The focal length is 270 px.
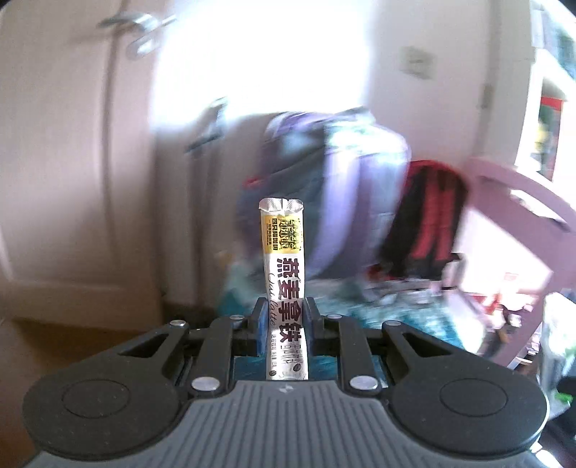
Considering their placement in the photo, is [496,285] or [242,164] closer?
[242,164]

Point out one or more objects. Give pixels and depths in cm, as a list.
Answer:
- slim coffee-stick sachet (283, 259): 15.2 cm

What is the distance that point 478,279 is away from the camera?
0.914 metres

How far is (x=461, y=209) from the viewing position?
70.0 centimetres

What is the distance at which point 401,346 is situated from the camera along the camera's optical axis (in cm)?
7.6

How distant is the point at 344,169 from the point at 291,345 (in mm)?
424

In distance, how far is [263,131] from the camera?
26.73 inches

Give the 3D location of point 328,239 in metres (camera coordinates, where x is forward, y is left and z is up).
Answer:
(0.534, -0.087, -0.001)

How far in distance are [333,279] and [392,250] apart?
20.1 cm

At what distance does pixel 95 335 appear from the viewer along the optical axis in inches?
29.73

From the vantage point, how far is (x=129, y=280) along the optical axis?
0.766 meters

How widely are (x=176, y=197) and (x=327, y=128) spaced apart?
0.472 metres

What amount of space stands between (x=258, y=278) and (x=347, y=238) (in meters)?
0.224

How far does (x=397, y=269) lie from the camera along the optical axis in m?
0.711

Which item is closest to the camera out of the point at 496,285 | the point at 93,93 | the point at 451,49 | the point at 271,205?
the point at 271,205

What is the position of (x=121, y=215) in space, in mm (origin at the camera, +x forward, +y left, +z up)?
(666, 466, 69)

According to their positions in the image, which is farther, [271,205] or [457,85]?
[457,85]

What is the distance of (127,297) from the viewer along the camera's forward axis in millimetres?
791
